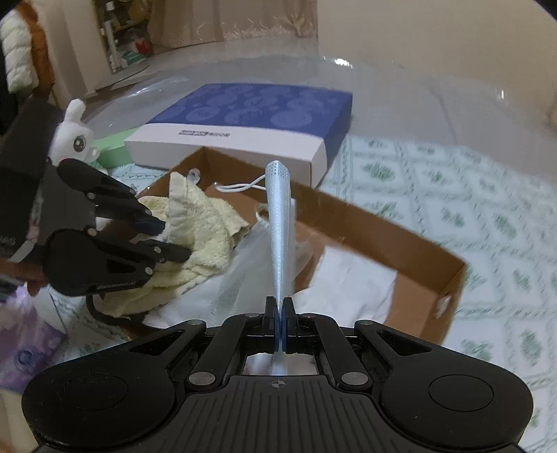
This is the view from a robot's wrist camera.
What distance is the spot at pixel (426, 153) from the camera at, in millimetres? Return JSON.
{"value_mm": 376}
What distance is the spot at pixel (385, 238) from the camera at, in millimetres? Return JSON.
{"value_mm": 226}
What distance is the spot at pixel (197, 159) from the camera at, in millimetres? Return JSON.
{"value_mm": 321}
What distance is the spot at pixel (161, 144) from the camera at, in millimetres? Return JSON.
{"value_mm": 362}
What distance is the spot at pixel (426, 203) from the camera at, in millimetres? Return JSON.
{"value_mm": 301}
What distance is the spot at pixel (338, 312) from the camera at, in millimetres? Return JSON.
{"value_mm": 197}
